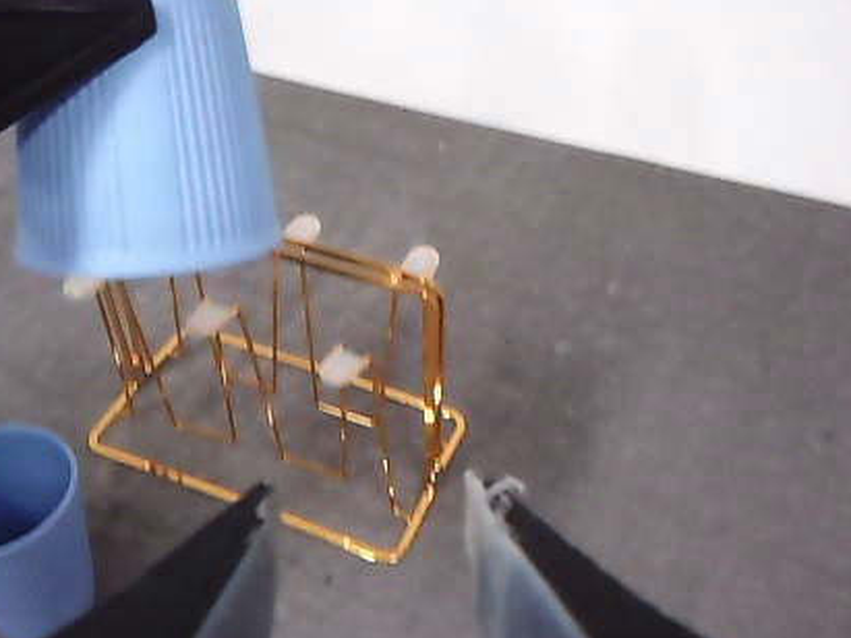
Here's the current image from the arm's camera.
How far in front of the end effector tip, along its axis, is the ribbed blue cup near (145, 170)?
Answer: Looks like 170mm.
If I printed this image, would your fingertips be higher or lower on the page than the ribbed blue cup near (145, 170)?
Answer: The fingertips are lower in the image.
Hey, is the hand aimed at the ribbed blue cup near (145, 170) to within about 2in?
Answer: No
